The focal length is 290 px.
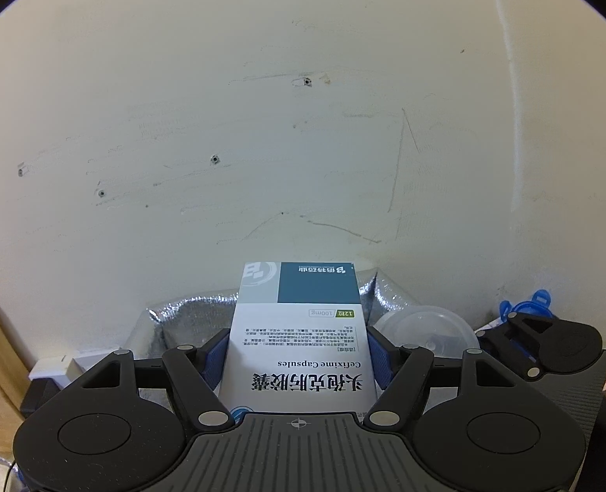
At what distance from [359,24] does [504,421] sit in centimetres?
34.3

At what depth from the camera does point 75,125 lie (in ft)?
0.693

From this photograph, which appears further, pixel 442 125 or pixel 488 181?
pixel 488 181

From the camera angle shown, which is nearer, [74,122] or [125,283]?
[74,122]

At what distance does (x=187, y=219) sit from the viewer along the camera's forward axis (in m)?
0.280

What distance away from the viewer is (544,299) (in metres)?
0.332

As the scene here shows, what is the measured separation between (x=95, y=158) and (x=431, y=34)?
404 millimetres

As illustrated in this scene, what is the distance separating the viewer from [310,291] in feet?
0.504

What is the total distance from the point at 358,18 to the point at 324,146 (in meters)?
0.157

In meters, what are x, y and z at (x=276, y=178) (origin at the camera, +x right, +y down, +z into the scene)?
(-0.027, -0.068, 0.288)

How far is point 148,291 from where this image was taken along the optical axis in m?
0.295

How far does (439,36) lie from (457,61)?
4.1 cm

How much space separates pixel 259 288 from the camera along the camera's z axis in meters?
0.155

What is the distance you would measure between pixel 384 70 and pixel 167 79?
0.738ft

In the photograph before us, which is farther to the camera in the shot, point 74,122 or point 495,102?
point 495,102

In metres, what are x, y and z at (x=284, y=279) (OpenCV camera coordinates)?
(-0.010, 0.018, 0.161)

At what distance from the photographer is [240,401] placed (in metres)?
0.103

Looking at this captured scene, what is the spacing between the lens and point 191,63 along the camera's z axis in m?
0.225

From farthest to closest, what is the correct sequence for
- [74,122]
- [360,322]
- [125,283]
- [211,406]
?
[125,283], [74,122], [360,322], [211,406]

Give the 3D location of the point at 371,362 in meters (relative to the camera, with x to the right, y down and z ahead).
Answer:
(0.030, 0.051, 0.119)

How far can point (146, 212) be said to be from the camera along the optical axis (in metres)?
0.265

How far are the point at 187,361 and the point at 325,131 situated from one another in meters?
0.258

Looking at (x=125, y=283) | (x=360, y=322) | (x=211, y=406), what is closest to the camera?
(x=211, y=406)
